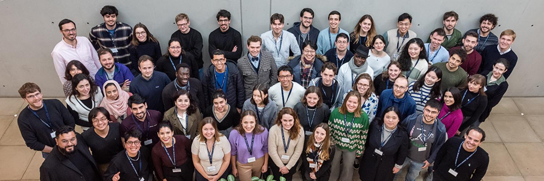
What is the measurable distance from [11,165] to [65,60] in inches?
60.3

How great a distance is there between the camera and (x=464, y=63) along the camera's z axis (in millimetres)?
5062

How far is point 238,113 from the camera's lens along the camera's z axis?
4.23m

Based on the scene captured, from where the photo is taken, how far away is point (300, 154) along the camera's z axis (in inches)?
155

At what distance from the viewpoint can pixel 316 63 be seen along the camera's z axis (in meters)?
4.67

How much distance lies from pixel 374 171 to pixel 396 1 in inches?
104

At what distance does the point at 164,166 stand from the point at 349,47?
300 cm

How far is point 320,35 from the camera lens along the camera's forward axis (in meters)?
5.25

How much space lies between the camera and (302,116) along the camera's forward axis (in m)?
4.07

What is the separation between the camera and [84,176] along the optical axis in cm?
359

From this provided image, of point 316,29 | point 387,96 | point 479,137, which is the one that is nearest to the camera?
point 479,137

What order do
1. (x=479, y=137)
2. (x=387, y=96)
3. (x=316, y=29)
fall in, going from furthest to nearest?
(x=316, y=29) → (x=387, y=96) → (x=479, y=137)

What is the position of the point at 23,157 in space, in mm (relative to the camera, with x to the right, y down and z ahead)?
(-3276, 882, 4863)

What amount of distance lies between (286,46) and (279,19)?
40cm

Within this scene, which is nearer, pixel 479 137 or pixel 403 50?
pixel 479 137

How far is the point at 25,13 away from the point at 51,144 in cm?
237

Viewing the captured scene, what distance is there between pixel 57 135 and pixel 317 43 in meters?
3.42

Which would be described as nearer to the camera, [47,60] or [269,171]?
[269,171]

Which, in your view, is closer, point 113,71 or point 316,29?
point 113,71

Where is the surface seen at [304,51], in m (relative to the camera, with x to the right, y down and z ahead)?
(0.40, -0.48, 4.56)

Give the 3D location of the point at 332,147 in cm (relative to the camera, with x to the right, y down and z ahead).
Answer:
(63, 59, 384)

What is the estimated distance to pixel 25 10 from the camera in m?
5.20

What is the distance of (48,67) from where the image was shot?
5840 mm
